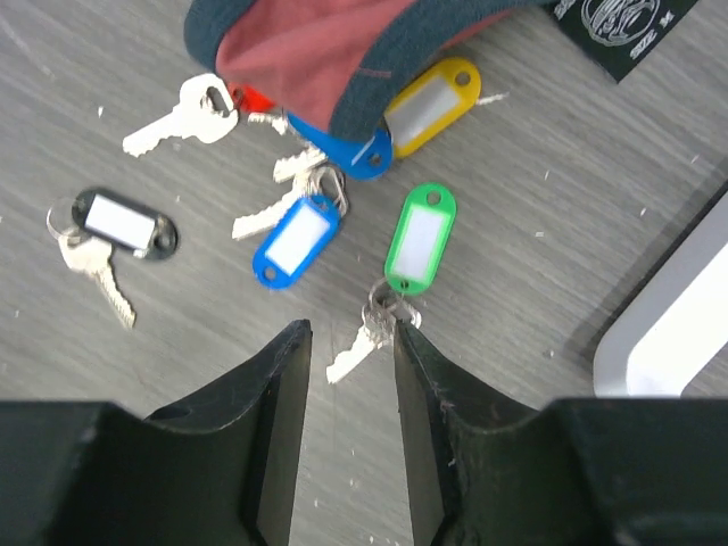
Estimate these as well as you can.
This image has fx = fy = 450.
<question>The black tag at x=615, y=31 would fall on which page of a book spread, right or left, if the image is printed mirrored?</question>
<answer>left</answer>
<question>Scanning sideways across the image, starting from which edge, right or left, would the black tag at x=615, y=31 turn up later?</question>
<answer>left</answer>
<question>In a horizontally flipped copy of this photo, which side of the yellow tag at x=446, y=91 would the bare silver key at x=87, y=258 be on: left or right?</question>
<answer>right</answer>
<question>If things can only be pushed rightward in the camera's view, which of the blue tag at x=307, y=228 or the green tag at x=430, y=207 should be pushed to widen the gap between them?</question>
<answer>the green tag</answer>
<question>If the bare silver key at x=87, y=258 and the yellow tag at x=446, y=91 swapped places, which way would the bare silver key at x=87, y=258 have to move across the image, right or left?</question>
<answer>right</answer>
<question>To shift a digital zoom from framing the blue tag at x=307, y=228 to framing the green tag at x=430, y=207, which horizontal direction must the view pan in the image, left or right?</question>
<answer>right</answer>
